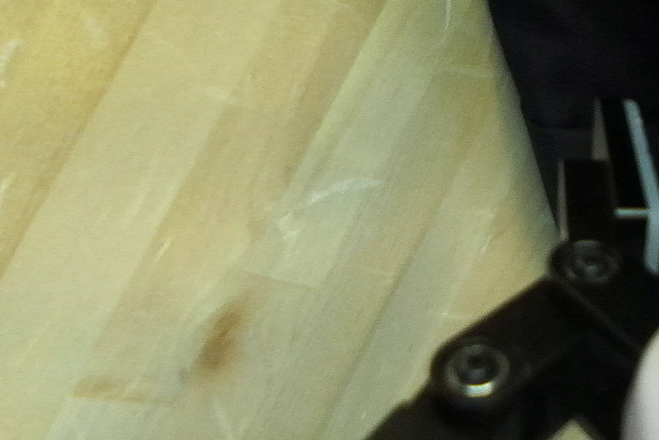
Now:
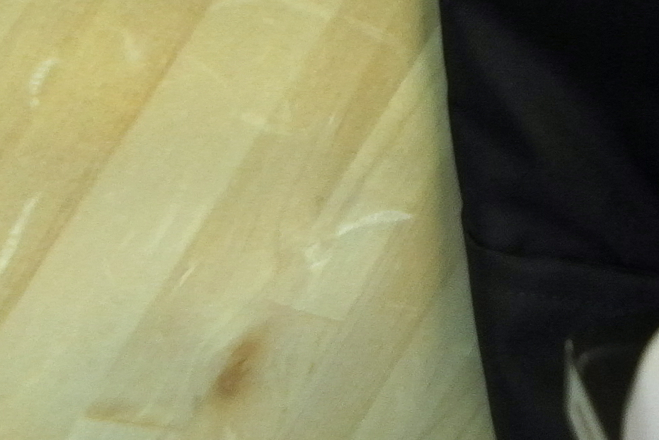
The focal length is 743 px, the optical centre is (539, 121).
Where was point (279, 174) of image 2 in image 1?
[247, 146]
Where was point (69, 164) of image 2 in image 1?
[39, 143]
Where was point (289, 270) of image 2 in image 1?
[264, 240]
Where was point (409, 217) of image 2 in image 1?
[377, 183]
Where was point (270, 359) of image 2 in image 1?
[252, 329]
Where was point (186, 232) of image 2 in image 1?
[160, 207]
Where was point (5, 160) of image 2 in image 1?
out of view
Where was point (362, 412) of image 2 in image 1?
[346, 378]
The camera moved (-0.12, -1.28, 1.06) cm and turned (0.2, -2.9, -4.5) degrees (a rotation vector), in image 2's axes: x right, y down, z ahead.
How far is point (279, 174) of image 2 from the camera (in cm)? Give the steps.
In image 1: (247, 146)
Lens distortion: small
Without the rotation = (247, 146) rotated by (-0.2, 2.9, 4.5) degrees = (288, 127)
Shift in y = 127 − 174 = -47 px
Pixels from centre = 127 − 121 = 6 px
Depth = (focal length × move down − pixels from centre × move ahead) / shift = (743 × (-1.28) − 6 × 1.06) / (-47) = (-951.04 − 6.36) / (-47) = -957.4 / (-47) = 20.4 cm
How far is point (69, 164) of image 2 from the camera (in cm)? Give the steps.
In image 1: (39, 143)
Lens distortion: small
Without the rotation = (39, 143) rotated by (-0.2, 2.9, 4.5) degrees = (92, 108)
Shift in y = 108 − 164 = -56 px
Pixels from centre = 108 − 121 = -13 px
Depth = (focal length × move down − pixels from centre × move ahead) / shift = (743 × (-1.28) − (-13) × 1.06) / (-56) = (-951.04 − (-13.78)) / (-56) = -937.26 / (-56) = 16.7 cm
